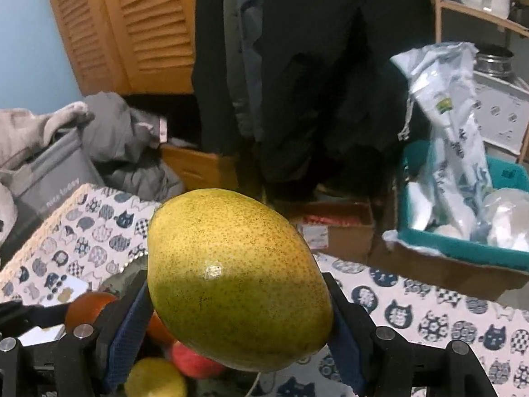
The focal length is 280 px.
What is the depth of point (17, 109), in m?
0.651
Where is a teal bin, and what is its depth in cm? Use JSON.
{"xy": [467, 247], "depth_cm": 33.4}
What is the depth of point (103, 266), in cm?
42.7
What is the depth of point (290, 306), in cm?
7.7
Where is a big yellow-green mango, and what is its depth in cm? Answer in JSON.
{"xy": [237, 275], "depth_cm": 7.7}
